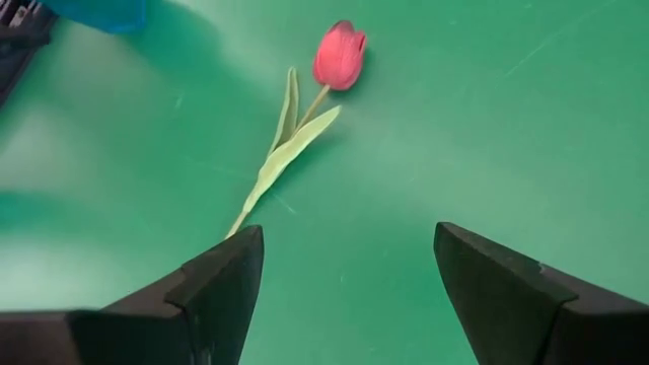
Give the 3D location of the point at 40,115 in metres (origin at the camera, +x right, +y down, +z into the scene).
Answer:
(-0.330, -0.075, 0.381)

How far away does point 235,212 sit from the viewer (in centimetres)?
27.2

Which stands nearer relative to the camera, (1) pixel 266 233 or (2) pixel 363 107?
(1) pixel 266 233

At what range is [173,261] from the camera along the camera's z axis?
0.936 ft

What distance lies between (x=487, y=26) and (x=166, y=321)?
0.26m

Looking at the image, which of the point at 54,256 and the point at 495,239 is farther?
the point at 54,256

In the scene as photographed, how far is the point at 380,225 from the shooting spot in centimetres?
23.2

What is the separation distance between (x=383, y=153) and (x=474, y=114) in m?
0.07

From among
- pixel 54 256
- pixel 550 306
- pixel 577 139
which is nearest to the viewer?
pixel 550 306

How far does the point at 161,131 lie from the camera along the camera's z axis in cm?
31.3

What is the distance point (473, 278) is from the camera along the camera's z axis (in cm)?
8.3

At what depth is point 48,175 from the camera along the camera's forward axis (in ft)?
1.18

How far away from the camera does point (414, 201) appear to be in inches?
8.94

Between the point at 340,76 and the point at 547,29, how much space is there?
0.458 feet

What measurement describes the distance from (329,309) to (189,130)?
0.20 metres

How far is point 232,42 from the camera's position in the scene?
0.992 feet

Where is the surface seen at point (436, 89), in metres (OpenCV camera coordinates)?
(0.081, -0.064, 0.234)

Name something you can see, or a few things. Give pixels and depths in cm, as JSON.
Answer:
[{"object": "red tulip", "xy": [340, 54], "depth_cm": 22.9}]
